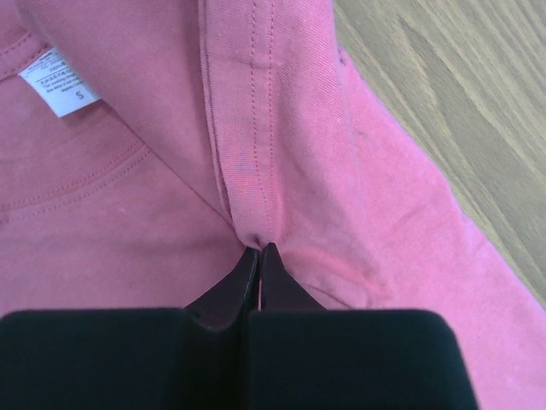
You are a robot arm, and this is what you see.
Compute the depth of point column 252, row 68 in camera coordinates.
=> Around 12.8 cm
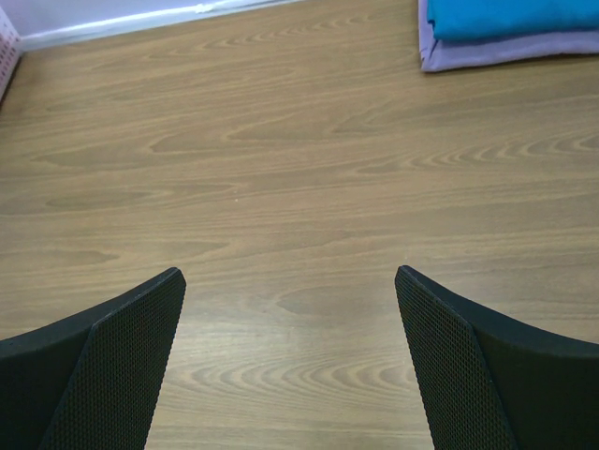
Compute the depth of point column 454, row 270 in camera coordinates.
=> Around 34.8 cm
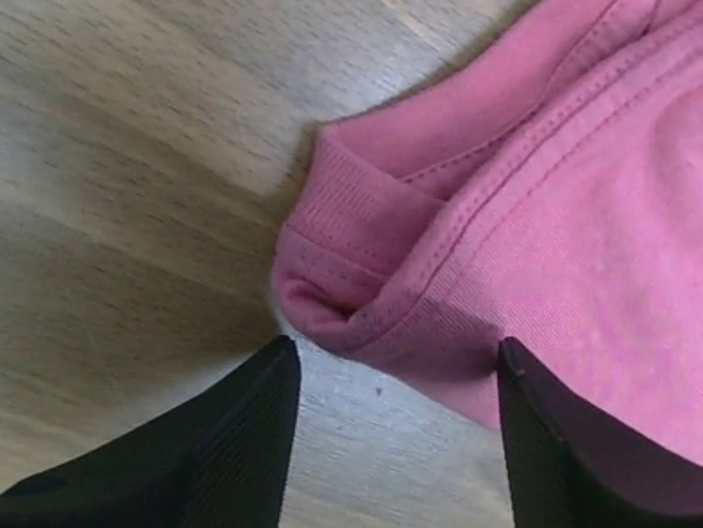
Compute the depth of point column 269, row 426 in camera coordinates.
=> Around 13.6 cm
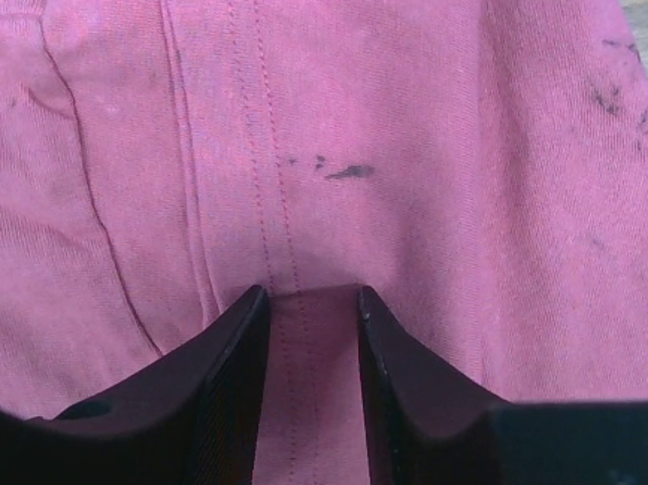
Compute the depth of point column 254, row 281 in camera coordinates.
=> Around 14.8 cm
